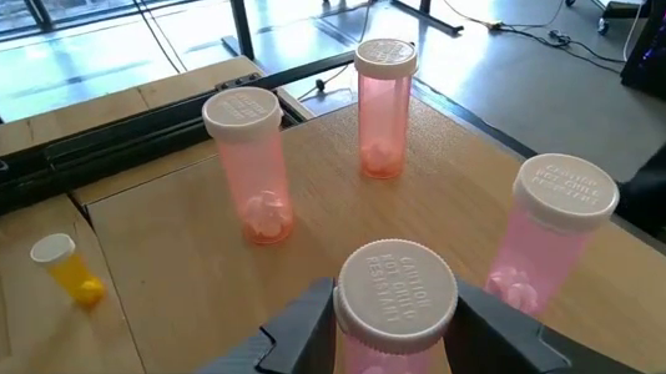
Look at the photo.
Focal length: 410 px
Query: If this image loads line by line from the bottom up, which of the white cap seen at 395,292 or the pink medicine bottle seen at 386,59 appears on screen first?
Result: the white cap
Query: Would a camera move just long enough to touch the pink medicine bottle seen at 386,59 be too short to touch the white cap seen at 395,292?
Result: no
